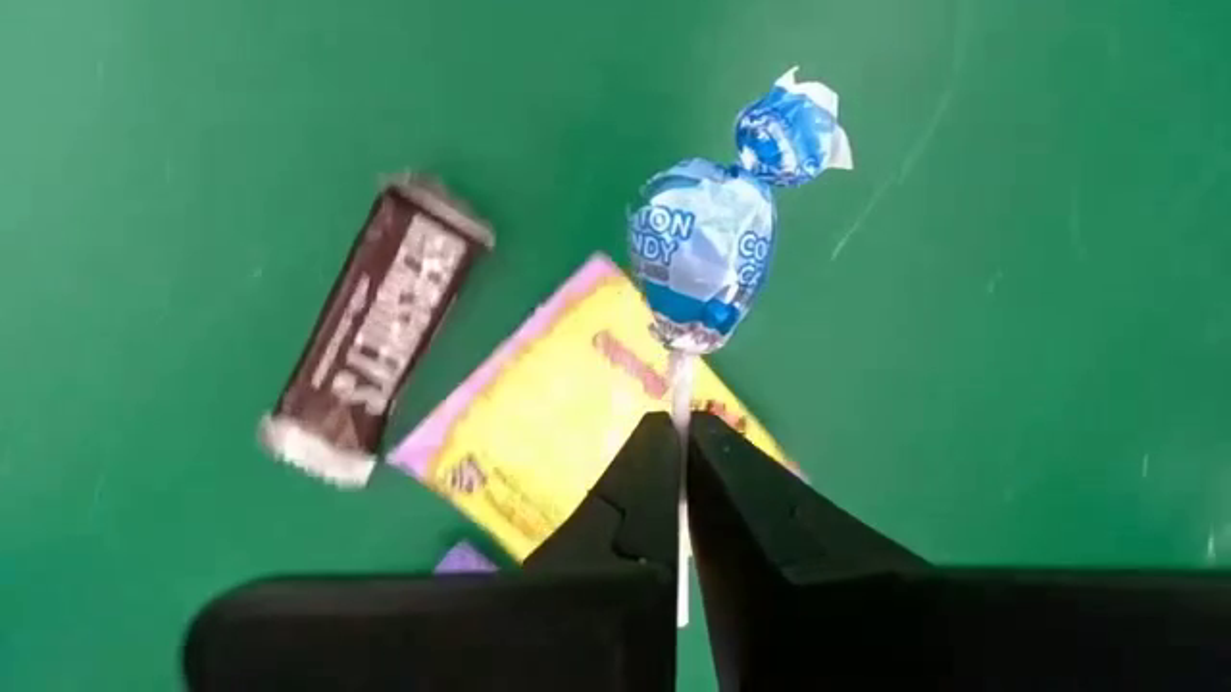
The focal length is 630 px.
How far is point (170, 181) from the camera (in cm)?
15.5
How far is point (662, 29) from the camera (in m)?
0.148
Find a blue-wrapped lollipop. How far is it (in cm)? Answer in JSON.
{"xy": [703, 231], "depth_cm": 8.4}
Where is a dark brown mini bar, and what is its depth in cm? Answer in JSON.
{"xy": [376, 327], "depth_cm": 15.8}
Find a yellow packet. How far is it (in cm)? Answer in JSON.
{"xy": [560, 412], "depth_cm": 15.8}
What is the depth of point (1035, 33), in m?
0.149
